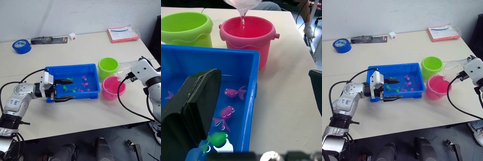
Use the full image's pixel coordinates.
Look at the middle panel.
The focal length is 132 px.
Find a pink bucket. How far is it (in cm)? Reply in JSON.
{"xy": [247, 35], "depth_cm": 32.8}
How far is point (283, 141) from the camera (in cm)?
19.7
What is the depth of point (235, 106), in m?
0.223
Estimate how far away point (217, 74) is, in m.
0.088
